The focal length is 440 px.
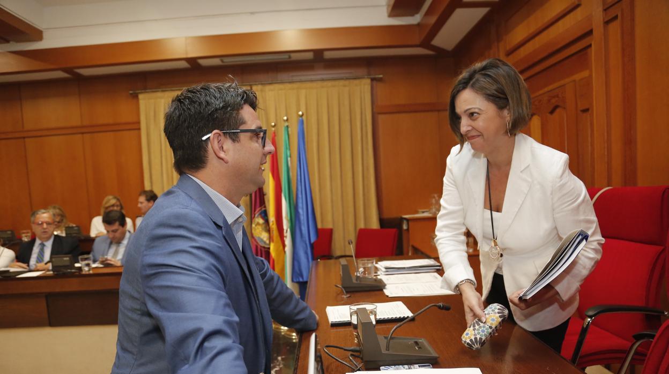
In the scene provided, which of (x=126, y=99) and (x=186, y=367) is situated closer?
(x=186, y=367)

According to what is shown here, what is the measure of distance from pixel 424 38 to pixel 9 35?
498 centimetres

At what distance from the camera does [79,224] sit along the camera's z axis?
6.43m

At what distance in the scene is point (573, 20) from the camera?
129 inches

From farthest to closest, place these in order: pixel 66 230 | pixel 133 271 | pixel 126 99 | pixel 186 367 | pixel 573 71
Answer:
pixel 126 99 → pixel 66 230 → pixel 573 71 → pixel 133 271 → pixel 186 367

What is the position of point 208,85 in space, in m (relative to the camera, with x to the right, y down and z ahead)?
(-0.36, -0.29, 1.27)

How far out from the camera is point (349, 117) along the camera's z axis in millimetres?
5992

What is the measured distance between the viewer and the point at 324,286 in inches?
86.0

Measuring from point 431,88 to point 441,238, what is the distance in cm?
477

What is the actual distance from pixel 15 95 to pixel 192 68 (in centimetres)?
279

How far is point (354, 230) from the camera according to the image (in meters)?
5.97

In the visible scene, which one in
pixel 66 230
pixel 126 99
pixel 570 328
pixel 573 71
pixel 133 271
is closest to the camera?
pixel 133 271

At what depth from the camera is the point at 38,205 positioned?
6.50m

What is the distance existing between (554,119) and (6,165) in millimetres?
7293

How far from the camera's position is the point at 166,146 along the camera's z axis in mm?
6180

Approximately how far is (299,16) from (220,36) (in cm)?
101

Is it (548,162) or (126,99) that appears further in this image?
(126,99)

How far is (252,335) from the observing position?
1.17m

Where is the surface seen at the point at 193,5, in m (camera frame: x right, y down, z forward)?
(-1.75, -2.26, 5.46)

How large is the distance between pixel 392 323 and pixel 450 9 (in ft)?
12.0

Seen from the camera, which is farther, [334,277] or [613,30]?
[613,30]

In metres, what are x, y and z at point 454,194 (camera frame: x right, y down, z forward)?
(0.47, 0.03, 1.73)

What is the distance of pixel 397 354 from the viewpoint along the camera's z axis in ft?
3.72
